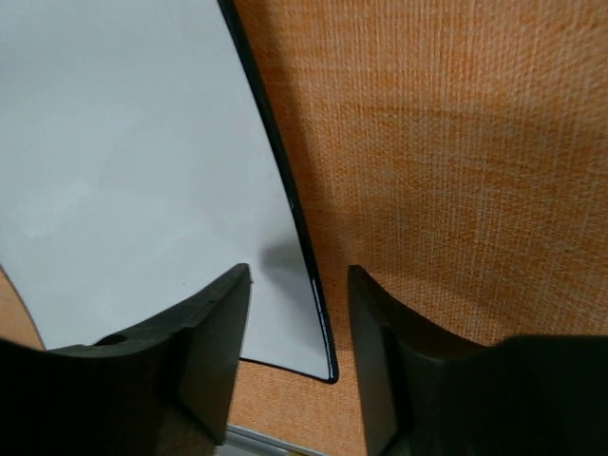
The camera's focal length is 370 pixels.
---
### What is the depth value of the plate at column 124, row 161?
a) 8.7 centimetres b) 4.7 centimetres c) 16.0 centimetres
c)

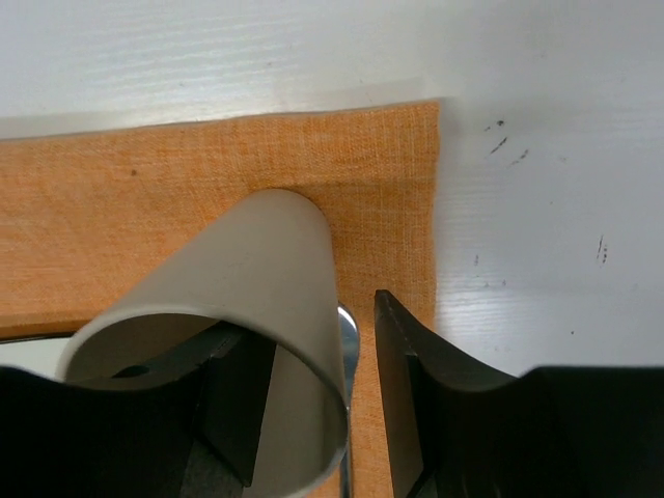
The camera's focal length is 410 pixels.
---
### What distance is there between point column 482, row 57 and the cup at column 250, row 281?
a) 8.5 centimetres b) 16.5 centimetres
b)

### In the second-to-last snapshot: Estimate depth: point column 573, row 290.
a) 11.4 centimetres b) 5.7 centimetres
a)

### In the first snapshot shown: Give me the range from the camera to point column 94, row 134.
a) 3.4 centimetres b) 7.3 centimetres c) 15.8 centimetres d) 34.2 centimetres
c)

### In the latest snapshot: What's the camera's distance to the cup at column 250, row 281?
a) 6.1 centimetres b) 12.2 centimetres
b)

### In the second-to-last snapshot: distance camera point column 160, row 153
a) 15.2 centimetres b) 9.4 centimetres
a)

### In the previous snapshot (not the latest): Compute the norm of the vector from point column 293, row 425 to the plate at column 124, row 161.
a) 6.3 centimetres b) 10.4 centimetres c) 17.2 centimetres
c)

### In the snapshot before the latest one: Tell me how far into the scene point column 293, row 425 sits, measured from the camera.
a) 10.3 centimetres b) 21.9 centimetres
b)

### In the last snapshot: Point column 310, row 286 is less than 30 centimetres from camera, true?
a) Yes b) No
a)

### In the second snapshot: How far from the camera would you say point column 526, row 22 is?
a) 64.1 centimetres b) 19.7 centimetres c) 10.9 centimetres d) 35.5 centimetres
b)

